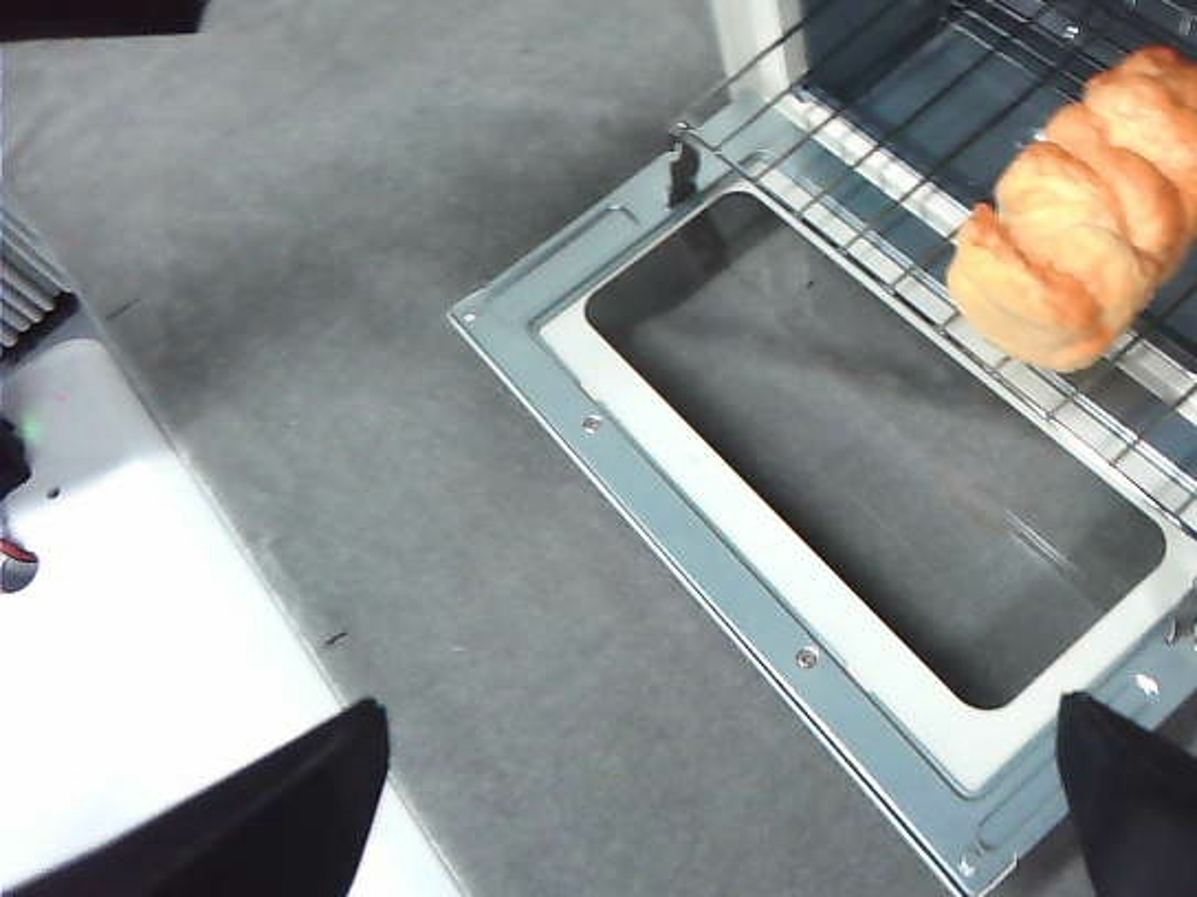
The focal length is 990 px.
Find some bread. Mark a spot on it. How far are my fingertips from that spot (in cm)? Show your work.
Where the fingertips would meet: pixel (729, 727), depth ≈ 12.3 cm
Bread: pixel (1132, 172), depth ≈ 28.2 cm
Forward = object depth − fingertip depth = 28.2 − 12.3 = 15.9 cm
Right of the fingertips ≈ 11.5 cm
Down from the fingertips ≈ -11.9 cm
Straight-line distance = √(forward² + right² + down²) = √(15.9² + 11.5² + (-11.9)²) = 22.9 cm
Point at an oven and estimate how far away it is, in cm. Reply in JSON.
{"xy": [947, 535], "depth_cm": 37.7}
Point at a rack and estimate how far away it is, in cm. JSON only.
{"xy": [1176, 416], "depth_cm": 33.9}
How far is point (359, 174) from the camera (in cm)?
50.8
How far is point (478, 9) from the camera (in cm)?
54.9
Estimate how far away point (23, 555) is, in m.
0.435
